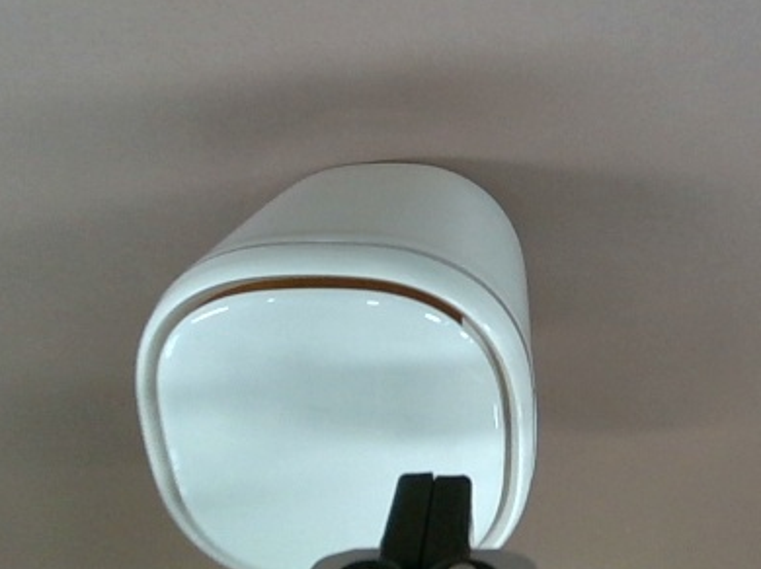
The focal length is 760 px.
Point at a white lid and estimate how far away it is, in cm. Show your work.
Pixel: (326, 408)
Opposite edges: (137, 411), (529, 336)
Apparent size = √((529 - 137)² + (411 - 336)²) = 399 px
Real size ≈ 13.2 cm
Distance = focal length · real size / apparent size = 760 · 13.2 / 399 = 25.1 cm
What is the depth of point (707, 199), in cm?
35.1
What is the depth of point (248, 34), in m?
0.33
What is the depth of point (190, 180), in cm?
35.9
